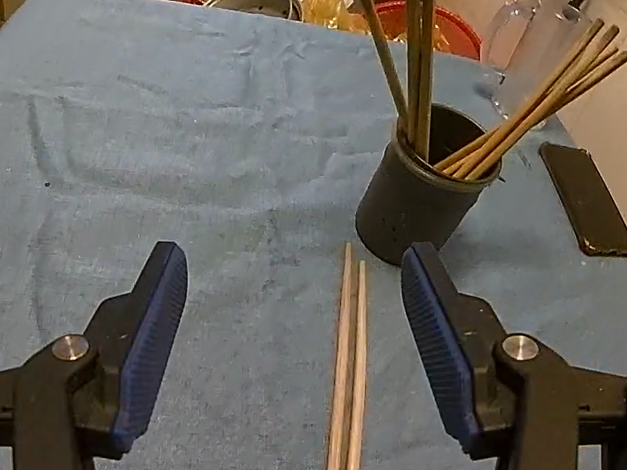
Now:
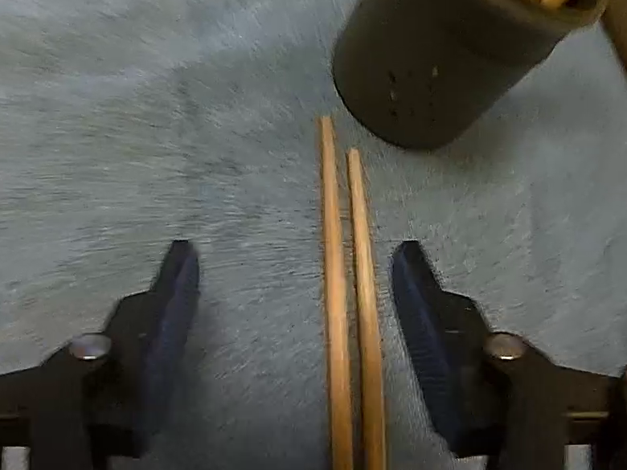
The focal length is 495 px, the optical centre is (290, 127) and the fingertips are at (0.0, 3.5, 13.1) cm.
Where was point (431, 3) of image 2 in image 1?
[400, 181]
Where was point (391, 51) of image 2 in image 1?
[384, 206]
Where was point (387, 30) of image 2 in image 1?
[382, 196]
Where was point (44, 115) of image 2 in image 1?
[196, 222]
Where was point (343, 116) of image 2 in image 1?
[359, 245]
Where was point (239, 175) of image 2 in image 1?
[297, 266]
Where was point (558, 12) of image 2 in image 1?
[472, 183]
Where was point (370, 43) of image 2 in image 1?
[374, 204]
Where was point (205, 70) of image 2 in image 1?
[284, 212]
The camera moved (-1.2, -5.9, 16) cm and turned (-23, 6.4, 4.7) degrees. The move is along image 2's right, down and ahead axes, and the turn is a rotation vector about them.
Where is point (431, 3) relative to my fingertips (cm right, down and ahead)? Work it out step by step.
Same point in image 1: (400, 181)
Lens distortion: small
With the camera's turn undone = (400, 181) rotated by (23, -6.4, -4.7) degrees = (342, -29)
Shift in x = 342 − 431 = -89 px
Pixels from centre = 342 − 290 = 52 px
Depth = (focal length × move right − pixels from centre × move ahead) ÷ shift = (495 × (-1.2) − 52 × 16) ÷ (-89) = (-594 − 832) ÷ (-89) = -1426 ÷ (-89) = 16.0 cm
Right of the camera ≈ 4.8 cm
Down from the camera ≈ -4.3 cm
Offset = (right, down, depth) − fingertips = (4.8, -4.3, 16.0) − (0.0, 3.5, 13.1) = (4.8, -7.8, 2.9) cm
Is that point where the fingertips would close? no
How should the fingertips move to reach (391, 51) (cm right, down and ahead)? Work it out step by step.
Same point in image 1: (384, 206)
Lens distortion: small
With the camera's turn undone = (384, 206) rotated by (23, -6.4, -4.7) degrees = (326, -1)
Shift in x = 326 − 391 = -65 px
Pixels from centre = 326 − 290 = 36 px
Depth = (focal length × move right − pixels from centre × move ahead) ÷ shift = (495 × (-1.2) − 36 × 16) ÷ (-65) = (-594 − 576) ÷ (-65) = -1170 ÷ (-65) = 18.0 cm
Right of the camera ≈ 3.8 cm
Down from the camera ≈ -2.9 cm
Offset = (right, down, depth) − fingertips = (3.8, -2.9, 18.0) − (0.0, 3.5, 13.1) = (3.8, -6.4, 4.9) cm
Is that point where the fingertips would close? no
